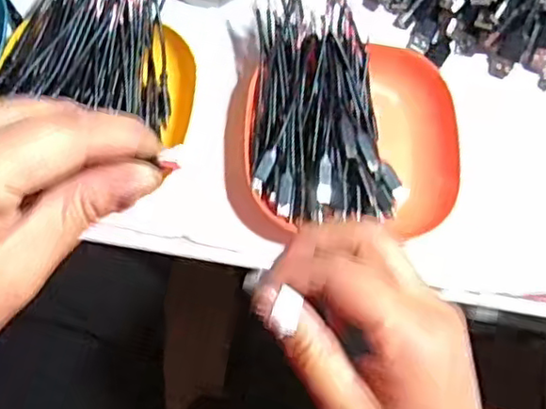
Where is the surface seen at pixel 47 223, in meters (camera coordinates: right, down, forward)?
(-0.075, 0.007, 0.202)

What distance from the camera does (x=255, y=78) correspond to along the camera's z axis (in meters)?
0.427

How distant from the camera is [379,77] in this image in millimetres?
460

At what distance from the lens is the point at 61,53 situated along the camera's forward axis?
0.409 meters

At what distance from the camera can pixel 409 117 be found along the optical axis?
448 mm

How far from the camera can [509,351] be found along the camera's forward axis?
78.5 centimetres

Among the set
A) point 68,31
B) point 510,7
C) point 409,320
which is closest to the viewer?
point 409,320

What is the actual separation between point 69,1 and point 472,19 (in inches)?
11.44

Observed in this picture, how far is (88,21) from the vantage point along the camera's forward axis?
0.412m

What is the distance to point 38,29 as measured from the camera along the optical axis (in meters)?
0.414

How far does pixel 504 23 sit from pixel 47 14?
32.5 cm

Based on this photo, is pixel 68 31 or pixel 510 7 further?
pixel 510 7

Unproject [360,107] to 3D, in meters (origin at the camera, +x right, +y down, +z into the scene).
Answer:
(0.058, -0.067, 0.436)

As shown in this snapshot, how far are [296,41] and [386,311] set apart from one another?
0.222 m

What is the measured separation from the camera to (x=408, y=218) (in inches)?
17.27

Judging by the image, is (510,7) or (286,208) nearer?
(286,208)

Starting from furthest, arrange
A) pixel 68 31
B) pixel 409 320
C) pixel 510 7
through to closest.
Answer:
1. pixel 510 7
2. pixel 68 31
3. pixel 409 320

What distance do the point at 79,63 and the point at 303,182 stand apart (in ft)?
0.563

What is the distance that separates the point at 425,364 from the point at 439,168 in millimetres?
196

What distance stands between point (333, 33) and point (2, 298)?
1.008 feet

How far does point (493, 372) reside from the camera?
2.614 ft

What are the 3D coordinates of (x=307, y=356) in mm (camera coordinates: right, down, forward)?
(13, 63, 282)
